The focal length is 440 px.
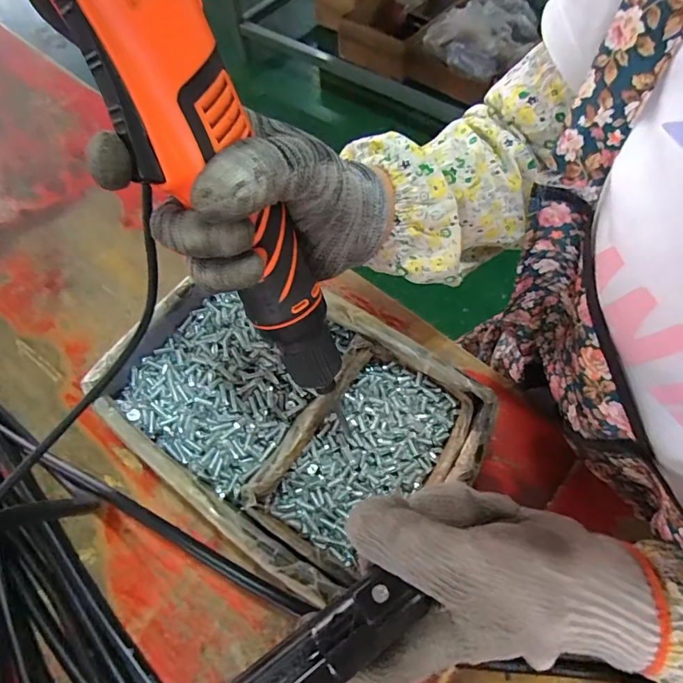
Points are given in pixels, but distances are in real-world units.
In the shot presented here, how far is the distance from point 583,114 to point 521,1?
7.180 ft

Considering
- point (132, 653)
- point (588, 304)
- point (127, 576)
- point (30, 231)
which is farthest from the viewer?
point (30, 231)

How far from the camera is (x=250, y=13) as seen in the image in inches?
71.50

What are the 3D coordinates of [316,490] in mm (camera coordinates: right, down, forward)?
(-17, 102, 302)

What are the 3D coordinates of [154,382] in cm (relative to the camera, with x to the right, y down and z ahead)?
(-14.1, 3.1, 33.2)

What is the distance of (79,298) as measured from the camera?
42.3 centimetres

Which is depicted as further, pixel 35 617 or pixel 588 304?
pixel 35 617

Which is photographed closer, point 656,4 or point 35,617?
point 656,4

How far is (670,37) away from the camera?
16.3 cm

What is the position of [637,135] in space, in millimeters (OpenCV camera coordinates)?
(119, -83, 177)

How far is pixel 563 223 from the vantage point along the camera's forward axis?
9.06 inches

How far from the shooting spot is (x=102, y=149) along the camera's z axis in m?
0.151

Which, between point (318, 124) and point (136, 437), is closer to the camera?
point (136, 437)

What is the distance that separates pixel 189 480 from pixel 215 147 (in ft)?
0.660

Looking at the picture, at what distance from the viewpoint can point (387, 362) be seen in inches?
13.86

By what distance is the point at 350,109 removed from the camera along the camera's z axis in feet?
5.770

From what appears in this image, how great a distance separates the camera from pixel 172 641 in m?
0.287

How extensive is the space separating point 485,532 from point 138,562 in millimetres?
244

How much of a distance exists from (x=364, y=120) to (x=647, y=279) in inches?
71.64

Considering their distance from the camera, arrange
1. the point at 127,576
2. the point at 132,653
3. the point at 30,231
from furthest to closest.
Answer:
the point at 30,231, the point at 127,576, the point at 132,653

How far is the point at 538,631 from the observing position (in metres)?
0.190

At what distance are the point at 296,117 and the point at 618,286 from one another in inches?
70.42

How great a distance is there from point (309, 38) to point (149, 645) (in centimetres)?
232.3
